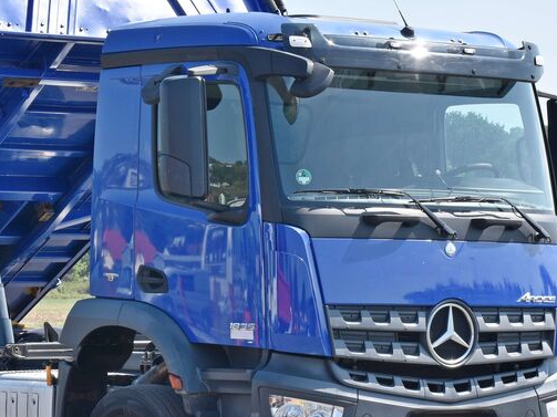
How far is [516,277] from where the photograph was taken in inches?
404

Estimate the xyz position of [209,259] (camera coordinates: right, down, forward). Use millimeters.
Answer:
(-380, 282, 9936)

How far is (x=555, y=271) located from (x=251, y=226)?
1935 mm

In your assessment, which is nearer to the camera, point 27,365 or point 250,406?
point 250,406

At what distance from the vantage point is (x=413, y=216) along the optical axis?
9.91 meters

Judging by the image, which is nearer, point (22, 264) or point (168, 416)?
point (168, 416)

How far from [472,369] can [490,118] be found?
1.51 meters

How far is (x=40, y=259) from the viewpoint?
13777 mm

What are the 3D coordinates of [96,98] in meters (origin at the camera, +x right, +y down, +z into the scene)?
(-1.19, -0.72, 11.71)

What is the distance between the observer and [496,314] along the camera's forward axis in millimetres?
10208

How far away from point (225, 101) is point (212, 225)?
0.70 m

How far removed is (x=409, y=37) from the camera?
1044cm

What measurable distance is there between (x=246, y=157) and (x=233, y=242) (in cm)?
47

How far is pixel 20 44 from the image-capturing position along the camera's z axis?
441 inches

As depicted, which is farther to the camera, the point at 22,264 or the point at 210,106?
the point at 22,264

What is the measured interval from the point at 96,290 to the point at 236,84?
5.65 ft

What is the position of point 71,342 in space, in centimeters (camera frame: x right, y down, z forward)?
(-125, 81, 1080)

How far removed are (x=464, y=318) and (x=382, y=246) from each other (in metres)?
0.67

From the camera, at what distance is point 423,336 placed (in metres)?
9.90

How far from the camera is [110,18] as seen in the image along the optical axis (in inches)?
455

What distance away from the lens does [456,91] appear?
414 inches
